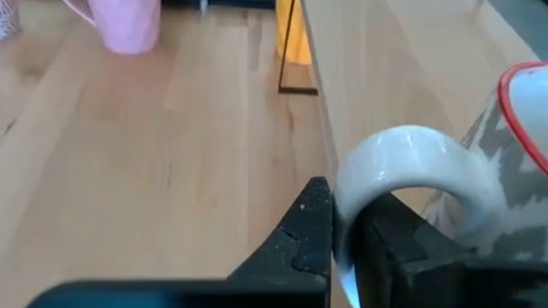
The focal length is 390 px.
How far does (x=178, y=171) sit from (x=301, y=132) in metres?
0.140

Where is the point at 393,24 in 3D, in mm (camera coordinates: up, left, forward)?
(111, -102, 330)

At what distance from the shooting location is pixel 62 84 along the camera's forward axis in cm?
45.3

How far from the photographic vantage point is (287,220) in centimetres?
8.1

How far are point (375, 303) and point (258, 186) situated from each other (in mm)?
319

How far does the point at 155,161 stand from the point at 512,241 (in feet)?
1.145

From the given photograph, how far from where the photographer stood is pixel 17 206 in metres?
0.343

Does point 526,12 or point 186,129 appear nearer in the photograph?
point 186,129

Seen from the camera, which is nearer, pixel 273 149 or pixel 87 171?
pixel 87 171

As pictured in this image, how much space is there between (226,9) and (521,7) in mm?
2808

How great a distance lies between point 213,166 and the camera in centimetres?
39.5

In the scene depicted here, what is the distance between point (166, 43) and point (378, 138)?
1.612 feet

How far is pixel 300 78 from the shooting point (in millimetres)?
509

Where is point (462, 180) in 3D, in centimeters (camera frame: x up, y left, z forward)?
(-0.6, -4.2, 8.7)

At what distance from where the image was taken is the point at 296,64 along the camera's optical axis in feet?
1.732

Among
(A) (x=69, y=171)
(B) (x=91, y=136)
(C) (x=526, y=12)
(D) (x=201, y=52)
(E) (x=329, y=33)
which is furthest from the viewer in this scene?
(C) (x=526, y=12)

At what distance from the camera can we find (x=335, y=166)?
0.716 ft

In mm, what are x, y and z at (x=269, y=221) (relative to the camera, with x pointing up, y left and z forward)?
(-60, 3, 360)

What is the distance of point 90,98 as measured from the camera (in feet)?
1.452

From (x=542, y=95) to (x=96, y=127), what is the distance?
1.308ft

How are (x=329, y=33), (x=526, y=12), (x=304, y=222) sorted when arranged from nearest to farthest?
(x=304, y=222) → (x=329, y=33) → (x=526, y=12)

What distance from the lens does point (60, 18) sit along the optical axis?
0.542m

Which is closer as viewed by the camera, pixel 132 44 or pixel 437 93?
pixel 437 93
